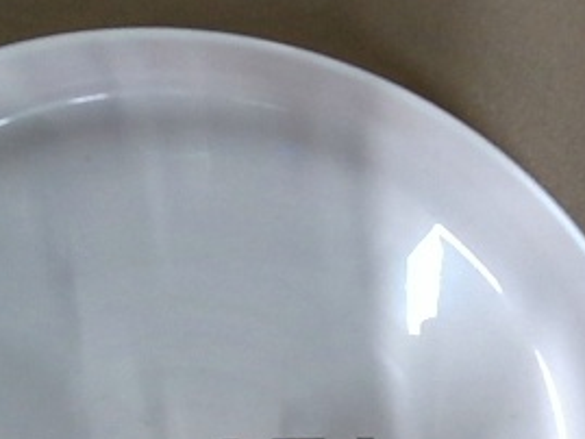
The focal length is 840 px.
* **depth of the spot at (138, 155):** 15 centimeters
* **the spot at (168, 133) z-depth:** 15 centimeters
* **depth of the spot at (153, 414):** 16 centimeters
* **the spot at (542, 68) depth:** 15 centimeters
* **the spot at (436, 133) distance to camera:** 14 centimeters
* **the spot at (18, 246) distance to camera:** 16 centimeters
